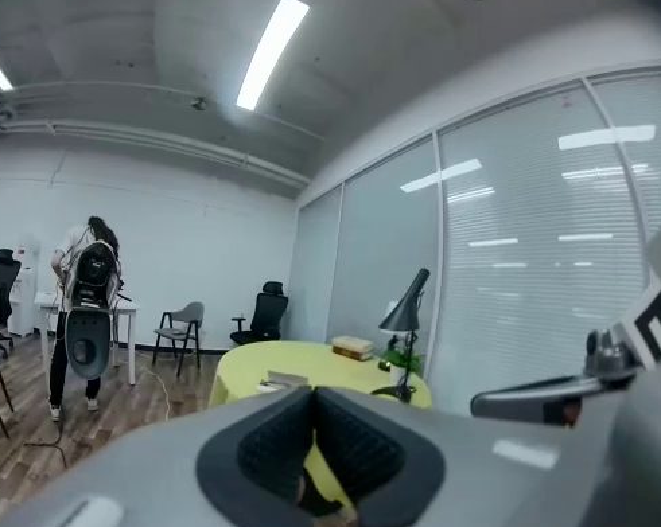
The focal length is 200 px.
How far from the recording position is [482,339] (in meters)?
0.91

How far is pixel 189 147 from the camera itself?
2083mm

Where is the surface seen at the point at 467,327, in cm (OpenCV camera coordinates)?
(76.4, 33.3, 99.0)

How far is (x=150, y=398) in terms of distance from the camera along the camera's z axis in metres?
1.08

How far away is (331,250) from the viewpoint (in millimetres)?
2209

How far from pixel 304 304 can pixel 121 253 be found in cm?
255.4

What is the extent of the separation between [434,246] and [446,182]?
0.46 metres

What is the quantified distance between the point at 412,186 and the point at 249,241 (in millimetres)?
2313

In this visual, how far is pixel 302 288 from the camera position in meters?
2.61

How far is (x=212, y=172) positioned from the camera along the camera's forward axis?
8.733 ft

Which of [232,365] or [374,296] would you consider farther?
[374,296]

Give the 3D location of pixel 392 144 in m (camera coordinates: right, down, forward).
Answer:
(0.578, -1.092, 1.733)

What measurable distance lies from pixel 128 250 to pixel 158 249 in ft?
1.35

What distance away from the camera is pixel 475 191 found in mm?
1093

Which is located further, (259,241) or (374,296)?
(259,241)

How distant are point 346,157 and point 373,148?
0.46 m

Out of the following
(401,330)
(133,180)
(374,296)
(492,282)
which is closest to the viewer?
(401,330)

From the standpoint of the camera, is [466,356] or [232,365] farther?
[466,356]

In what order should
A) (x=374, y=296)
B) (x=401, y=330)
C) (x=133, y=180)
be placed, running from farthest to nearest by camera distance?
(x=133, y=180) → (x=374, y=296) → (x=401, y=330)

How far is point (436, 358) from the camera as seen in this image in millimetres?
1079

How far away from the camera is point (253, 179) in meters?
3.04

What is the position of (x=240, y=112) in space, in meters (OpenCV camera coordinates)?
(-1.154, -2.099, 2.286)

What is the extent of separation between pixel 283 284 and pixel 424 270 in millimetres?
2565
